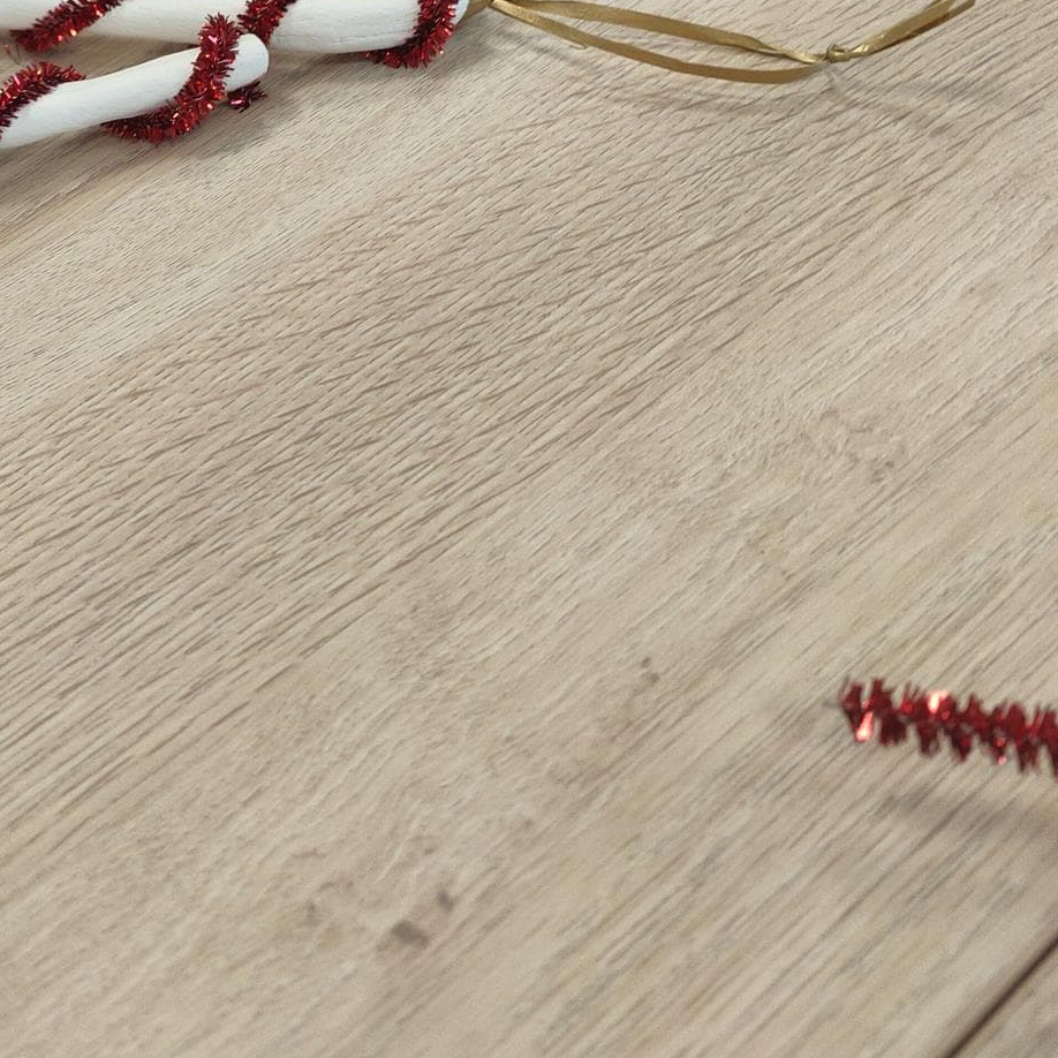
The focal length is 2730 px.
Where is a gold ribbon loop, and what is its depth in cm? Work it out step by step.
Pixel: (702, 36)
Edge pixels: (468, 13), (964, 13)
Size in the image = 964 - 468 = 496 px
True size ≈ 9.5 cm
Depth = focal length · true size / size in the image = 2730 · 9.5 / 496 = 52.3 cm
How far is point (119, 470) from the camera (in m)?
0.472
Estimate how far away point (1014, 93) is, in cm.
50.2
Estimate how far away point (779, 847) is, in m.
0.409
